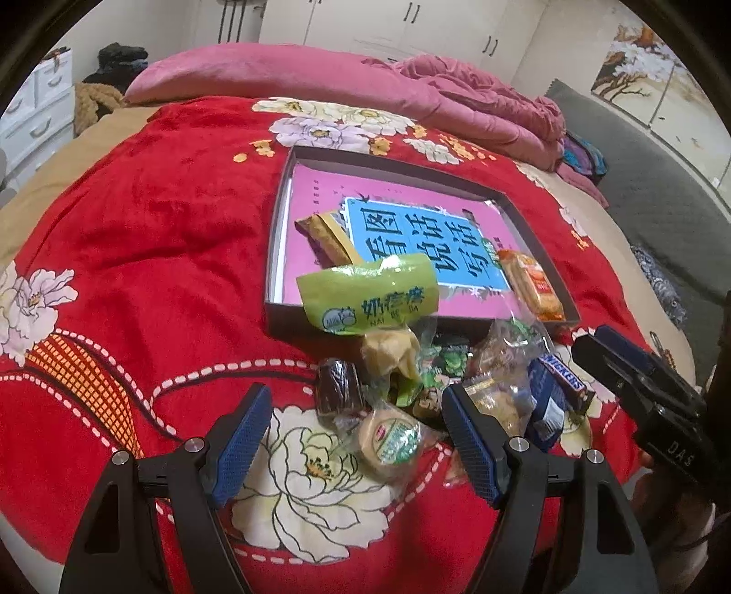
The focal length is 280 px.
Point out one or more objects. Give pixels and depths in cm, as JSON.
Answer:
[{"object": "dark brown wrapped cake", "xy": [338, 389], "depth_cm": 15.1}, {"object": "round green-labelled pastry", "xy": [392, 441], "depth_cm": 13.8}, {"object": "yellow wafer packet", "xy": [327, 238], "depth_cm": 20.6}, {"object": "green milk-candy bag", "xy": [370, 294], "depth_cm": 15.5}]

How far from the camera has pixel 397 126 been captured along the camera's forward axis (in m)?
0.44

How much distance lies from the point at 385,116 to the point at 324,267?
43.8 cm

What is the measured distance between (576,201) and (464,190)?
77.7cm

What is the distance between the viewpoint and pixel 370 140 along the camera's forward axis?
353 mm

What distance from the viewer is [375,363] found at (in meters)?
0.16

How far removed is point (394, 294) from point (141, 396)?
0.16 metres

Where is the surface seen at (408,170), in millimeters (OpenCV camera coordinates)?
(61, -182, 322)

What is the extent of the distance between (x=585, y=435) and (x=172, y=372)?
0.33 metres

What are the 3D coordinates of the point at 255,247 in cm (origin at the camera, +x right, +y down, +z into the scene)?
(-8.4, -5.3, 21.2)

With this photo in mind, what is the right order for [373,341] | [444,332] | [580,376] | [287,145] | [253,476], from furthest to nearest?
[287,145]
[580,376]
[444,332]
[373,341]
[253,476]

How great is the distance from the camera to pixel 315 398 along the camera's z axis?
160 millimetres

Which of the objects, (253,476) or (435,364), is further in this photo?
(435,364)

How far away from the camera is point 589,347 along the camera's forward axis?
0.396ft

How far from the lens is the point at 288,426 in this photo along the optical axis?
0.473 feet

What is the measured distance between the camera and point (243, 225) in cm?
21.6

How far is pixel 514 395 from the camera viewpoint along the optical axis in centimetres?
15.2

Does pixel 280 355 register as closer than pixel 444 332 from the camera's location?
Yes
